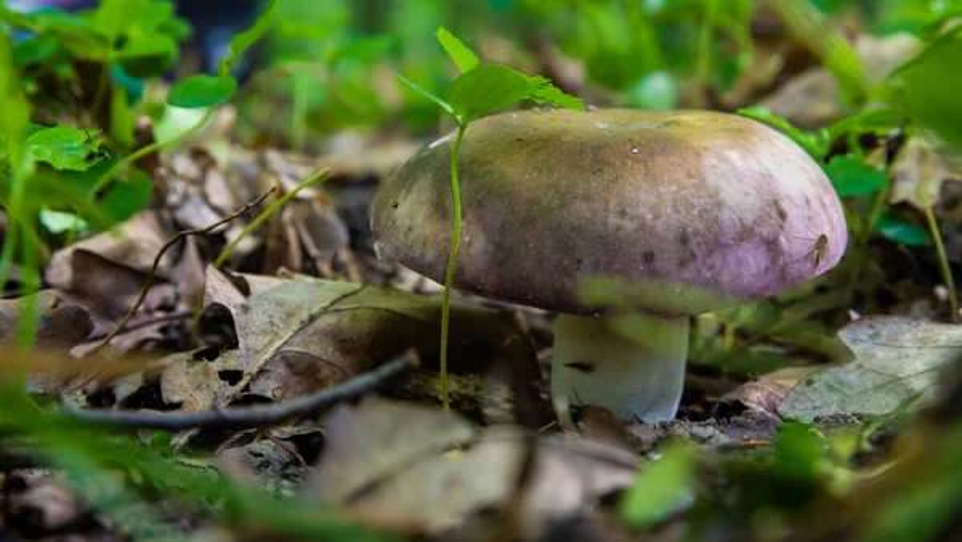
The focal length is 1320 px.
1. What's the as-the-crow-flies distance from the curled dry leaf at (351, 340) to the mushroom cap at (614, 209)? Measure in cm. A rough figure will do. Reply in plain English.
Measured in 3D, the distance from the curled dry leaf at (351, 340) to the mushroom cap at (614, 209) is 7 centimeters.
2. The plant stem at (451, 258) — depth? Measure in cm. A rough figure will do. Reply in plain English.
In camera coordinates, the plant stem at (451, 258) has a depth of 24 centimeters.
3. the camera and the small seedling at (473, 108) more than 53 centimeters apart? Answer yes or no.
no
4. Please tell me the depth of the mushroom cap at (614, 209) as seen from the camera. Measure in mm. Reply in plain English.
Along the camera's viewing axis, the mushroom cap at (614, 209) is 250 millimeters out.
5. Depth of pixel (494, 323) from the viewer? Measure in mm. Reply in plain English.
Pixel (494, 323) sits 310 millimeters from the camera.
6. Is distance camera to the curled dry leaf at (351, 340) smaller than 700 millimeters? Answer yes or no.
yes
